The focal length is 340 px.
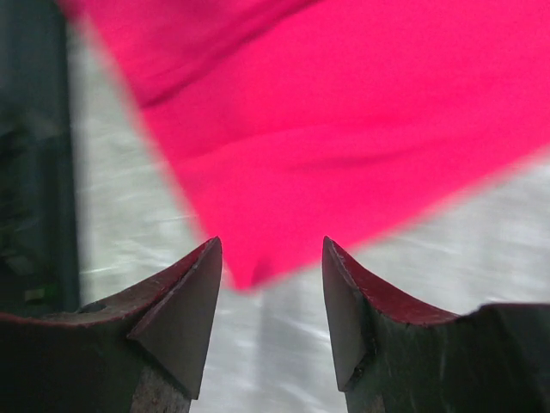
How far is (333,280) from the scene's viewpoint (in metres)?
0.111

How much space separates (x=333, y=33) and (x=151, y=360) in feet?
0.620

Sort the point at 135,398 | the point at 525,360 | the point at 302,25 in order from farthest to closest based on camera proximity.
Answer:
the point at 302,25, the point at 135,398, the point at 525,360

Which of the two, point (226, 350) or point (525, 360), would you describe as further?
point (226, 350)

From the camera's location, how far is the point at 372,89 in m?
0.195

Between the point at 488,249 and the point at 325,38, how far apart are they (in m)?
0.164

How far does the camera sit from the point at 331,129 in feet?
0.656

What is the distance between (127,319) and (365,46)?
188mm

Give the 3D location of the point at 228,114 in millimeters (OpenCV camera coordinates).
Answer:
(-32, -54, 203)

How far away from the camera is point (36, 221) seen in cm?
21.7

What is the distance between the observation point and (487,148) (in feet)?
0.641

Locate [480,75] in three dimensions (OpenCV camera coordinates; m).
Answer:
(0.112, -0.073, 0.188)

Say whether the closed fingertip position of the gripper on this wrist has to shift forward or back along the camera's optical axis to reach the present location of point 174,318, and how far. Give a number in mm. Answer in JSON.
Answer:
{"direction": "back", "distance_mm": 63}

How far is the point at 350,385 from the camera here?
85 millimetres

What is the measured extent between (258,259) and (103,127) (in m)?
0.128

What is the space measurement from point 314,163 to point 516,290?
0.154 meters

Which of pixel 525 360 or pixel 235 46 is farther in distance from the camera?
pixel 235 46

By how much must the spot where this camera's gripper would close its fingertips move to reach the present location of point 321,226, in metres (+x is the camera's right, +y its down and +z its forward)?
(0.030, -0.005, 0.062)

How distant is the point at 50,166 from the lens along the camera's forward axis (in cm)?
21.4

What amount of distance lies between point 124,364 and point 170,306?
24 millimetres

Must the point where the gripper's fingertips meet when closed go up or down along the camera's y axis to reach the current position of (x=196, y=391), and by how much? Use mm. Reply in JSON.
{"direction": "down", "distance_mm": 42}

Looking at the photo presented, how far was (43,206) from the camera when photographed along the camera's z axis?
21.7 cm

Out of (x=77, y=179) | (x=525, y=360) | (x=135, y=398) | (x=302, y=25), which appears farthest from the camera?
(x=77, y=179)

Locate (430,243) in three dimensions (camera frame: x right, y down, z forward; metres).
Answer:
(0.094, 0.025, 0.213)

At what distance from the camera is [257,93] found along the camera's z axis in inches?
7.89

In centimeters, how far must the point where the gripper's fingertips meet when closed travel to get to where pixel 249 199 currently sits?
6.9
